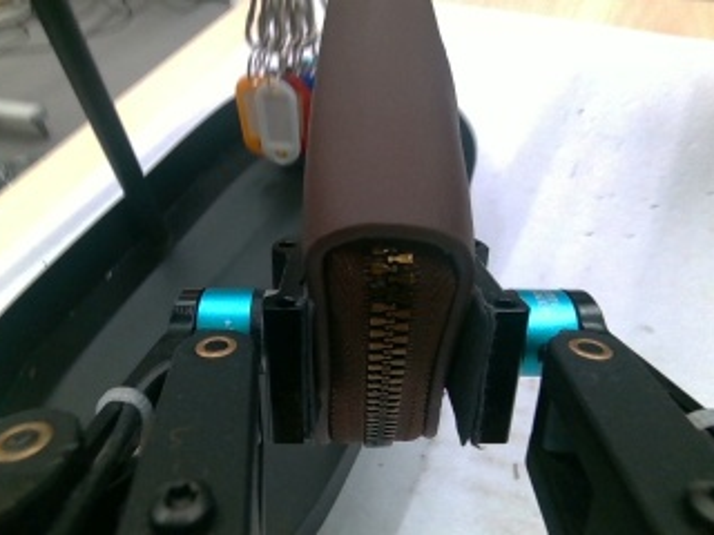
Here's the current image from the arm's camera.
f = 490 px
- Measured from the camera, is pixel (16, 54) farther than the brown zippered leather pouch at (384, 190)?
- yes
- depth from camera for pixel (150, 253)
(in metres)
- About 0.248m from the camera.
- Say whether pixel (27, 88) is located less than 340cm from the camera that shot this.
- yes
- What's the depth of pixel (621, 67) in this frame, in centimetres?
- 34.0cm or so.
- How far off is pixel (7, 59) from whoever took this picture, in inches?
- Somewhere near 65.3in.
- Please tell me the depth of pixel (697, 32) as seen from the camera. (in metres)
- Close to 0.377m.
